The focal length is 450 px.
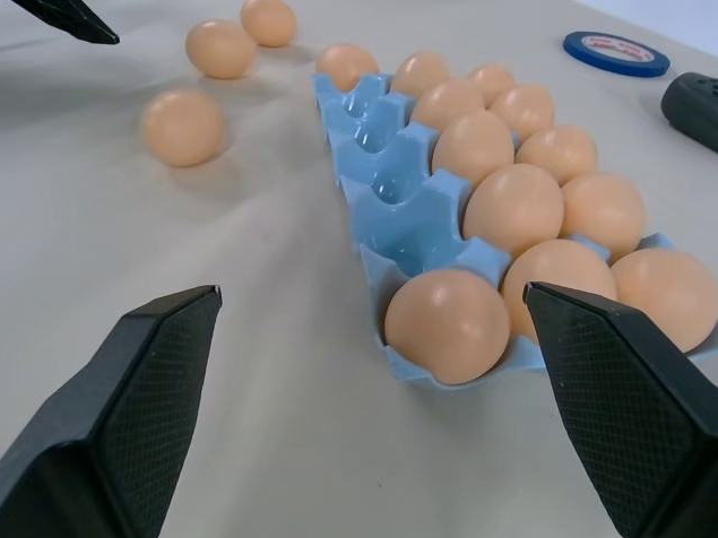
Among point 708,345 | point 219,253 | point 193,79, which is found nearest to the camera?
point 708,345

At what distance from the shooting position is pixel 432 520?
0.429 ft

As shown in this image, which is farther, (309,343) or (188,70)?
(188,70)

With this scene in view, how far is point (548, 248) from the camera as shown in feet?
0.568

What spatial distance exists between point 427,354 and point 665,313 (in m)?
0.095

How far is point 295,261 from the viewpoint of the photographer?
21.4 cm

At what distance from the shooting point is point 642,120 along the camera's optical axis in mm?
386

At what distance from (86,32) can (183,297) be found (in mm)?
308

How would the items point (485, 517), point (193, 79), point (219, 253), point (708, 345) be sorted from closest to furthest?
1. point (485, 517)
2. point (708, 345)
3. point (219, 253)
4. point (193, 79)

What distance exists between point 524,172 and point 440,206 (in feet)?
0.124

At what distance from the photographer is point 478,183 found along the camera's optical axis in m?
0.214

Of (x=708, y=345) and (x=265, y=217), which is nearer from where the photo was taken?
(x=708, y=345)

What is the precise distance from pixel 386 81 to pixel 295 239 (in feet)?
0.454

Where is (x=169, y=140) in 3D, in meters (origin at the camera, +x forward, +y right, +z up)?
(0.236, -0.101, 0.069)

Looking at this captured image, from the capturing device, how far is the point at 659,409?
0.202 ft

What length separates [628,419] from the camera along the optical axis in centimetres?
6.7

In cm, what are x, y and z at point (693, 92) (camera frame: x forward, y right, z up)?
(35.8, 26.8, 14.2)

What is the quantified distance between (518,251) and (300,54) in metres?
0.322

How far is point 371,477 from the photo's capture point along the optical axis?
13.9cm

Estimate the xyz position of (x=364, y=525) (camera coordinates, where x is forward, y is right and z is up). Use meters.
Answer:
(0.128, 0.002, -0.074)

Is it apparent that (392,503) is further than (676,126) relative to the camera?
No

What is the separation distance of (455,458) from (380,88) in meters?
0.231

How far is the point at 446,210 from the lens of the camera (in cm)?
19.3
